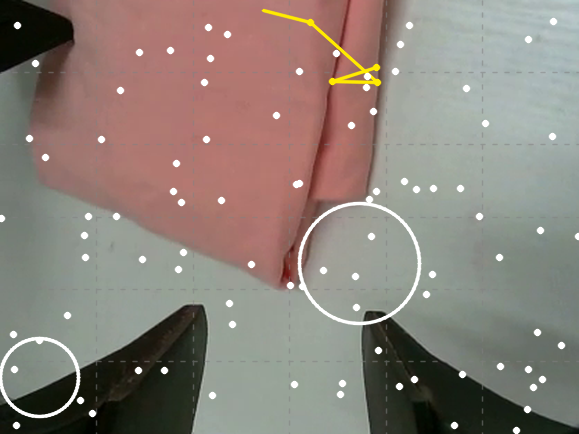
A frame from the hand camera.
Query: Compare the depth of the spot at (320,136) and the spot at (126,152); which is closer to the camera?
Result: The nearer to the camera, of the spot at (320,136) and the spot at (126,152), is the spot at (320,136).
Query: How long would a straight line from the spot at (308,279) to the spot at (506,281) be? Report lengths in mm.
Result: From the spot at (308,279) to the spot at (506,281) it is 112 mm.
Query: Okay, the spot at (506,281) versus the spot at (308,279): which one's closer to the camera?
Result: Of the spot at (506,281) and the spot at (308,279), the shallower in depth is the spot at (506,281).
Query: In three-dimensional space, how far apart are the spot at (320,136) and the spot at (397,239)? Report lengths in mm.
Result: The spot at (397,239) lies at a distance from the spot at (320,136) of about 67 mm.
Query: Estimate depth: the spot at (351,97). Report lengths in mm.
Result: In this image, the depth of the spot at (351,97) is roughly 266 mm.
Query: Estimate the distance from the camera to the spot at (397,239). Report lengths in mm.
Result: The z-distance from the camera to the spot at (397,239) is 282 mm.
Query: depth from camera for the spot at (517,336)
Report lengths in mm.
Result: Relative to the camera, the spot at (517,336) sits at a depth of 254 mm.
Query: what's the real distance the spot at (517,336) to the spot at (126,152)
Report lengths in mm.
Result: The actual distance between the spot at (517,336) and the spot at (126,152) is close to 259 mm.
